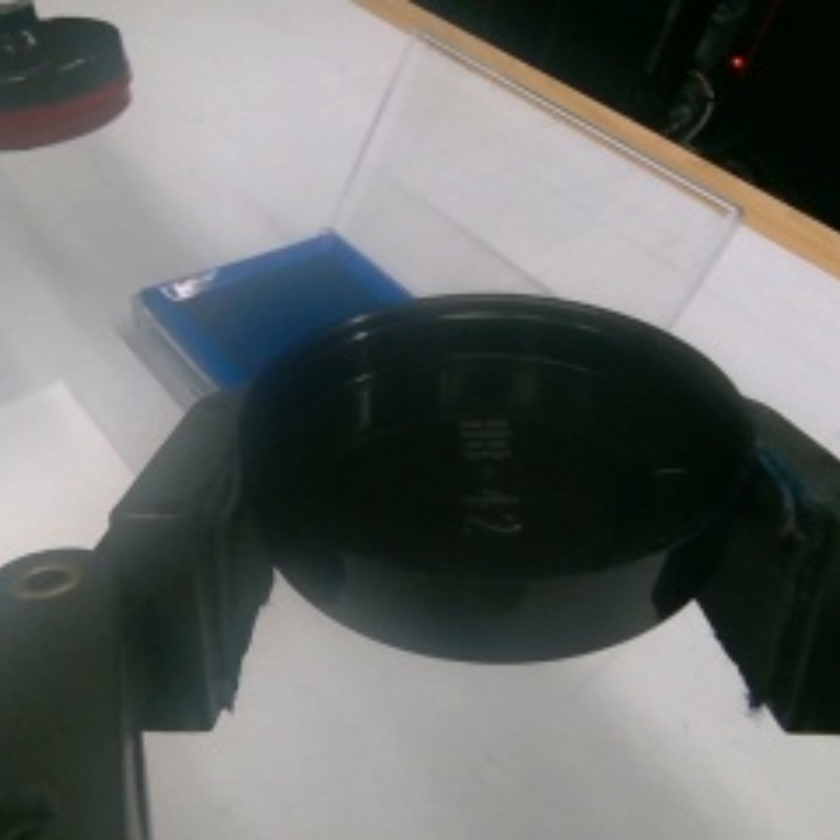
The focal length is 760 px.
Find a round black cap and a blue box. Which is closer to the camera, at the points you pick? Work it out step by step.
Round black cap: pixel (495, 470), depth: about 10.8 cm
Blue box: pixel (257, 306), depth: about 26.7 cm
Compare the depths: 10.8 < 26.7
Closer: round black cap
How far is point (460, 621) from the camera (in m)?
0.073
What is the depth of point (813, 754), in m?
0.196
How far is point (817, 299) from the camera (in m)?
0.363
